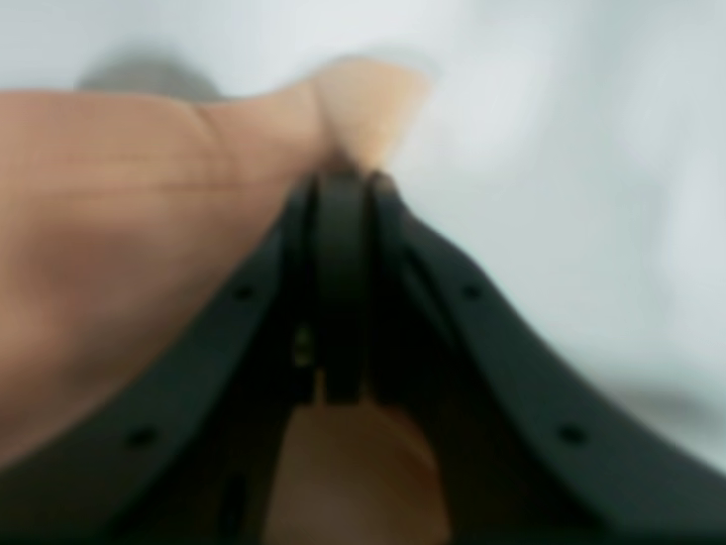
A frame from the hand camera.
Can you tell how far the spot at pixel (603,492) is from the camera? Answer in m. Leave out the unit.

0.052

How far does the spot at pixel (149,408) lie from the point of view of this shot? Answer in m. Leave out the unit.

0.063

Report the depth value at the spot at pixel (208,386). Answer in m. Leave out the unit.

0.067

